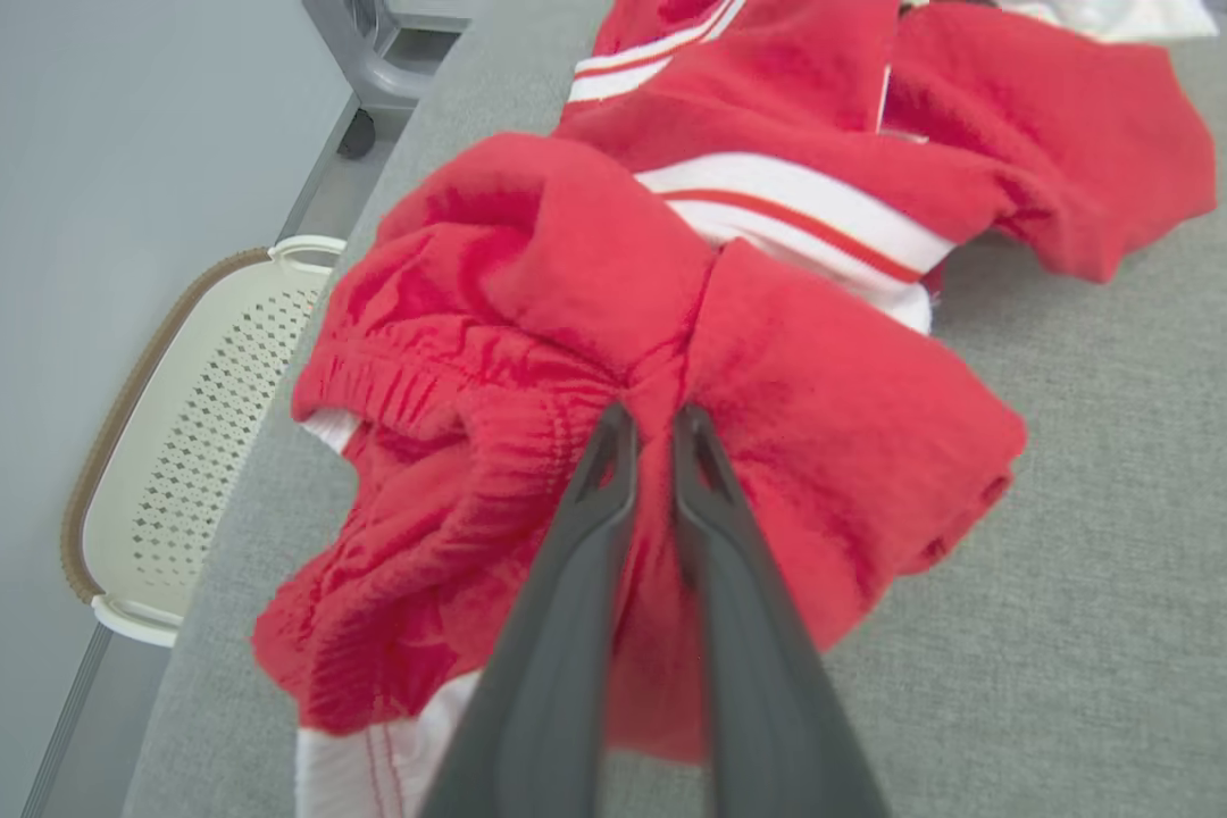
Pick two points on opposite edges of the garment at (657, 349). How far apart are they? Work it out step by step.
True span ~ 13.6 cm
Edges: (473, 148), (881, 594)
Span in the image = sqrt((881 - 473)**2 + (594 - 148)**2) = 604 px
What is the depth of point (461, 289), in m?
0.13
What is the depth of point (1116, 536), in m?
0.15
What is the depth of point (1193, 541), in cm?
14.7
